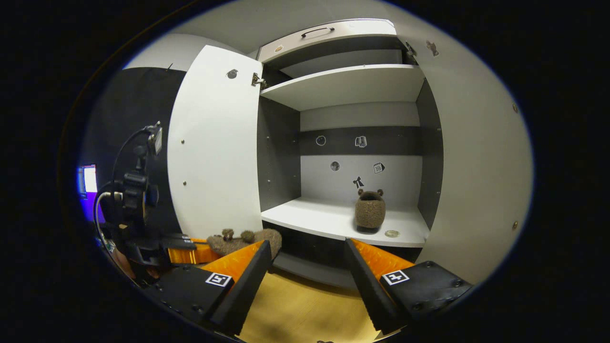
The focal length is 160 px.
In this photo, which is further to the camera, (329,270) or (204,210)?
(329,270)

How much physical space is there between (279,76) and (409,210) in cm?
76.9

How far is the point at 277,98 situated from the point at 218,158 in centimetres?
33.5

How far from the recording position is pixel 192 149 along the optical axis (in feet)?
0.858

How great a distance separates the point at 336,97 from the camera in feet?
1.585

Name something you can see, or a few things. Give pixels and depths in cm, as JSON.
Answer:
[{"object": "small round disc", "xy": [391, 233], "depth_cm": 30.4}]

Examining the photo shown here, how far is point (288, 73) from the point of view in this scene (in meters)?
0.521

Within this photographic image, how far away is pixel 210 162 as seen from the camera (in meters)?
0.307

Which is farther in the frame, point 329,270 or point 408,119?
point 408,119

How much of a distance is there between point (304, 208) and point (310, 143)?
31.9 cm

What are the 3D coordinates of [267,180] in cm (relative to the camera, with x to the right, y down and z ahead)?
(-13.0, 1.8, 49.5)

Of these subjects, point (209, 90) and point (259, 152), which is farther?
point (259, 152)

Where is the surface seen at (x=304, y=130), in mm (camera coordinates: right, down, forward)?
(-8, -230, 653)

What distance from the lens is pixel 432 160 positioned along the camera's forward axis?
1.002 feet

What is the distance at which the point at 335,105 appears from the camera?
559 millimetres

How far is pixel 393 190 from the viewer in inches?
19.20

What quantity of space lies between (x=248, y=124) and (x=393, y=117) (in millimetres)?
501

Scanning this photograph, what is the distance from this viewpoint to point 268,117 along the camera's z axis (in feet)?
1.583
